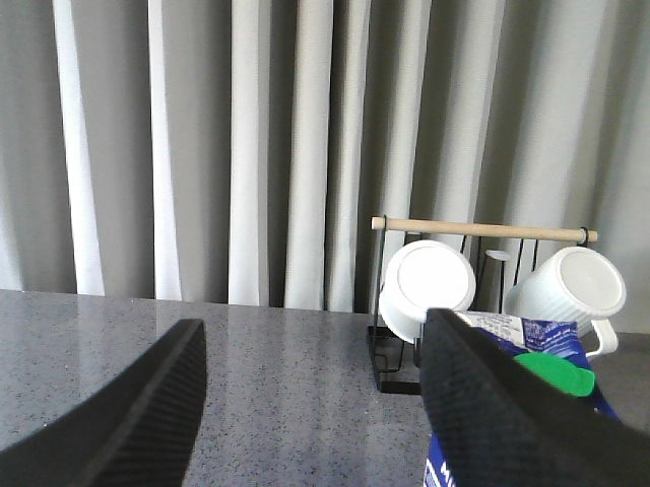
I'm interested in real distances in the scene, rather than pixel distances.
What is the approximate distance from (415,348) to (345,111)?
1.024 ft

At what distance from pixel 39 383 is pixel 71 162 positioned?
0.29 meters

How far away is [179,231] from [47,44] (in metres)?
0.31

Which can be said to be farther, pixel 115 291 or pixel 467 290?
pixel 115 291

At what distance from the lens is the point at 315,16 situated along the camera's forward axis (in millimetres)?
620

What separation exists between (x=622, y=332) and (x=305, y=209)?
49.2 centimetres

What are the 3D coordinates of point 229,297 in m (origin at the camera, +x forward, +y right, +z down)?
(0.746, -0.144, 0.115)

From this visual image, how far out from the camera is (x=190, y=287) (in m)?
0.73

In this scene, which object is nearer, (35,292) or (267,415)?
(267,415)

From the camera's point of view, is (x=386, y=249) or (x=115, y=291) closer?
(x=386, y=249)

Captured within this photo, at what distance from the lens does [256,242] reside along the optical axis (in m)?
0.71

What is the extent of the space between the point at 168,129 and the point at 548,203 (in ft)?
1.68

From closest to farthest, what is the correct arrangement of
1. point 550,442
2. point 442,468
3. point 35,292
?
point 550,442, point 442,468, point 35,292

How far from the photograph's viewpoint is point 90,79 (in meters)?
0.65

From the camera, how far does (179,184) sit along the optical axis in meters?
0.68

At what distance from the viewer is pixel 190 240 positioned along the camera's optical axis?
2.345 ft

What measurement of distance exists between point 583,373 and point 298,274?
52.8cm

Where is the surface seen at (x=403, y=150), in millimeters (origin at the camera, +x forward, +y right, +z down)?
(653, 103, -92)

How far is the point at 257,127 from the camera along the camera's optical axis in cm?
66.0

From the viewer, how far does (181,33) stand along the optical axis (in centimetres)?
63.9

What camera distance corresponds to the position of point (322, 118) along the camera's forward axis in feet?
2.16

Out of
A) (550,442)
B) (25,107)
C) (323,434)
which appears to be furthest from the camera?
(25,107)

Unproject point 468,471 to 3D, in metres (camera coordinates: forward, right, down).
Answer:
(0.090, 0.026, 0.045)
